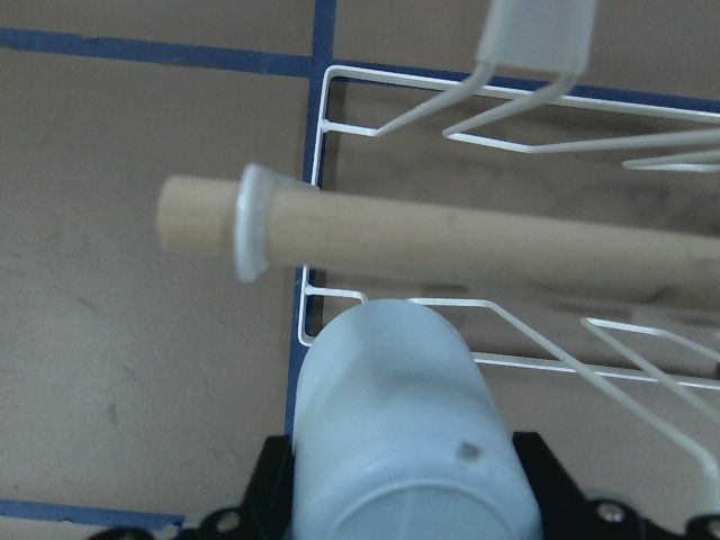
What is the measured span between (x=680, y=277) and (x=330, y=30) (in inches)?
8.18

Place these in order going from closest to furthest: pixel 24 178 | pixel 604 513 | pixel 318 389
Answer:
pixel 604 513 → pixel 318 389 → pixel 24 178

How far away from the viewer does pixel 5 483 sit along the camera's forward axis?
27.1 centimetres

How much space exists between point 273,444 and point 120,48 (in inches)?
8.07

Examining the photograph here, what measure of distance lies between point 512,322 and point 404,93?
12.5 centimetres

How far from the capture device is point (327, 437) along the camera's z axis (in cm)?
12.1

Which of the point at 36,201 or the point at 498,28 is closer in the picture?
the point at 498,28

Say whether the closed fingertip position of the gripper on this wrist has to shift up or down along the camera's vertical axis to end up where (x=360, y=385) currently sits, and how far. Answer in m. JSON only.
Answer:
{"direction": "up", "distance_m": 0.030}

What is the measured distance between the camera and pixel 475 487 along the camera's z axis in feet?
0.341

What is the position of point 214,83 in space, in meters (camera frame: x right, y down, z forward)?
(-0.073, -0.087, 0.248)

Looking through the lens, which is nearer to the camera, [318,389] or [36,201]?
[318,389]

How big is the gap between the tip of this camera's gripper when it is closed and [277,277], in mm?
127

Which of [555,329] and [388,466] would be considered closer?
[388,466]

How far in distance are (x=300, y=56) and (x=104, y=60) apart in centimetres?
9.4

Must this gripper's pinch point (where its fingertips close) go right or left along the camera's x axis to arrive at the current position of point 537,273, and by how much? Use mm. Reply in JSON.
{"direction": "right", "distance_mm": 17}

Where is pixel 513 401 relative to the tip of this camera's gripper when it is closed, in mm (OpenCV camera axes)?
(65, 9, 108)

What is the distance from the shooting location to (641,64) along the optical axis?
248mm

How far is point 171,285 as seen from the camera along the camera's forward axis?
260mm

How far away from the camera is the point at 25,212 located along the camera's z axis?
25.5 centimetres

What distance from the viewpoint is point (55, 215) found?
0.837 feet

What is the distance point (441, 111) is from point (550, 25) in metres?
0.156

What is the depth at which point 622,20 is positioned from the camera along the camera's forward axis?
0.245 m

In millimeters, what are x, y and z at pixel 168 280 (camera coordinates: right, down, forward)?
(-99, 7, 259)

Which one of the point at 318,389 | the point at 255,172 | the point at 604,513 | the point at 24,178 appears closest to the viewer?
the point at 255,172

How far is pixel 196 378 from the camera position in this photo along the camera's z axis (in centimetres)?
26.5

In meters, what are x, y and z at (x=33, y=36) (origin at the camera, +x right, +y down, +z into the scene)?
(-0.158, -0.109, 0.245)

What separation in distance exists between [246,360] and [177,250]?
187 millimetres
